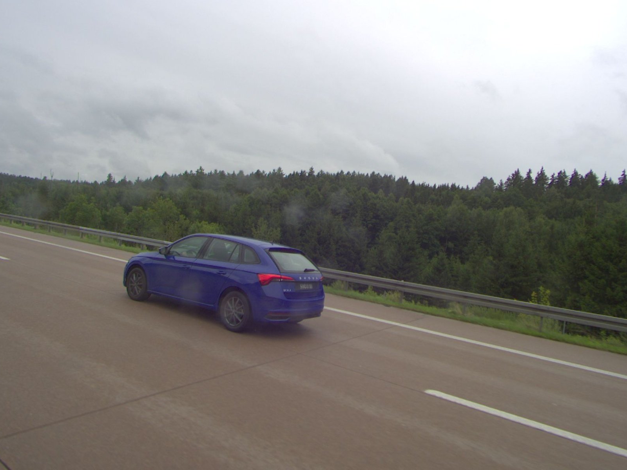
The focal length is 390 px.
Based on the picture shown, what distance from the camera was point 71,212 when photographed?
68.0m

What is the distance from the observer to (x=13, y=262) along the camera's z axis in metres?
10.4

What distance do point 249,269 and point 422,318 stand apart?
5748 mm

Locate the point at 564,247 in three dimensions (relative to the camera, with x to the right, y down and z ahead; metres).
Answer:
(28.84, 1.43, 43.62)

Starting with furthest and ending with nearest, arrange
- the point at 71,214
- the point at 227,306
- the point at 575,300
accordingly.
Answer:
the point at 71,214
the point at 575,300
the point at 227,306

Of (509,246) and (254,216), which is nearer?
(509,246)

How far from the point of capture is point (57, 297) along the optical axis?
693cm

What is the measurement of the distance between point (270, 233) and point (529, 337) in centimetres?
5388

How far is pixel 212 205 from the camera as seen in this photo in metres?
74.0

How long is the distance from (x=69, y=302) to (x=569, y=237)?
48796 mm

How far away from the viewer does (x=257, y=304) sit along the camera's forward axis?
585cm

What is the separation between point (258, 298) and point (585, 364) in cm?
616

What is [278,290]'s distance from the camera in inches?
222

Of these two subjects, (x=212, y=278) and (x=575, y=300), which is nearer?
(x=212, y=278)

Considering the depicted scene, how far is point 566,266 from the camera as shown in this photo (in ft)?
131

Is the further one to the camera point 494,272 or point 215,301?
point 494,272

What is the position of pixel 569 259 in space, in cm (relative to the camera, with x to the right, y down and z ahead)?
(2762, 260, 4087)

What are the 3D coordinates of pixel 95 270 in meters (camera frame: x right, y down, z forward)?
(-6.16, 0.97, 11.09)

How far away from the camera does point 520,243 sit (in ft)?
160

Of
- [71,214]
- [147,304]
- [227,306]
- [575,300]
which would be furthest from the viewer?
[71,214]

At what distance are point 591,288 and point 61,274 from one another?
42441 mm

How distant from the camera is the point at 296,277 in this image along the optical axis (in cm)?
562

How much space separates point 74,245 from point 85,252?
3019 mm
